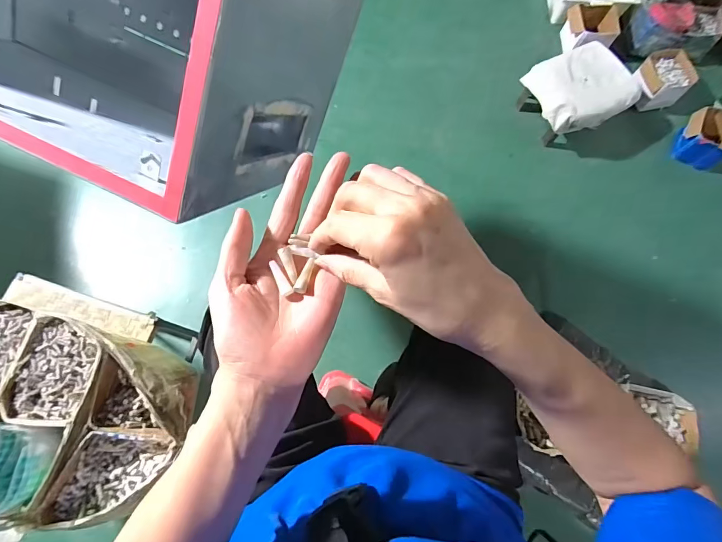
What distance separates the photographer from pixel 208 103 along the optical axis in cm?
29.7

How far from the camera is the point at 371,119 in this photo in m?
1.328

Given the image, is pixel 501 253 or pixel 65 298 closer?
pixel 65 298

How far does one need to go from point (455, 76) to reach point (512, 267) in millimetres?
712

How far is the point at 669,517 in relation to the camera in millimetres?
251

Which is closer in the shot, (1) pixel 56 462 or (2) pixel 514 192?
(1) pixel 56 462

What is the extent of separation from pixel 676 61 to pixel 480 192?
0.804 meters

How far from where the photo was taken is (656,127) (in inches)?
53.10

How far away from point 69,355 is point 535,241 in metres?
1.177

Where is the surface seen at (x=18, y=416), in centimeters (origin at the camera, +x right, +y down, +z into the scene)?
(-52.0, 22.1, 59.4)

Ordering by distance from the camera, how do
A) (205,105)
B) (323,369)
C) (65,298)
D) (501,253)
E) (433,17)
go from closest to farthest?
(205,105) → (65,298) → (323,369) → (501,253) → (433,17)

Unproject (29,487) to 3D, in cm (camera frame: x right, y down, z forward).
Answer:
(-47.8, 31.2, 56.4)

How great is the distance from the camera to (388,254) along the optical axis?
0.662 feet

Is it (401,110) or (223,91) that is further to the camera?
(401,110)

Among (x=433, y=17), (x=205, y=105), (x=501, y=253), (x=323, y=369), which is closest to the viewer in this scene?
(x=205, y=105)

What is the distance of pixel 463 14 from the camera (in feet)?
4.631

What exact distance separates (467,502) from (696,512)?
0.637 feet

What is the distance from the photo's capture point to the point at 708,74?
4.658 feet

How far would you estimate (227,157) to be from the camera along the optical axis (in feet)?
1.175

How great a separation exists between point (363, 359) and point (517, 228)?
0.626 metres

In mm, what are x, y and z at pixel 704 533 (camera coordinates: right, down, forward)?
(211, 162, 240)

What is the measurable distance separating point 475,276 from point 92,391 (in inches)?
25.30

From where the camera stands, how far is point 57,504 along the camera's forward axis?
59.2cm
